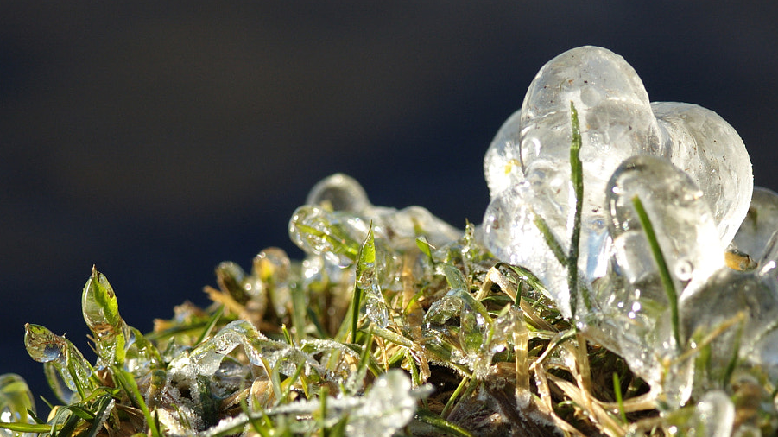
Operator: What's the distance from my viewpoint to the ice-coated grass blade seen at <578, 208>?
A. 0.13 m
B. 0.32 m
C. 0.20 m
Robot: C
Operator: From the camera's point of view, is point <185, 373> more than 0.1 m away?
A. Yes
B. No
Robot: A
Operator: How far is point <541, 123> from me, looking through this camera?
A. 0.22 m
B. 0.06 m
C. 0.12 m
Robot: A
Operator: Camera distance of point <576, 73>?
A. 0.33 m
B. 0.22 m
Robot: B
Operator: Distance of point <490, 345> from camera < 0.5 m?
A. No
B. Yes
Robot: B
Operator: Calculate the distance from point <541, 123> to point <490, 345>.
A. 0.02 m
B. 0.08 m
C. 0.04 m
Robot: C
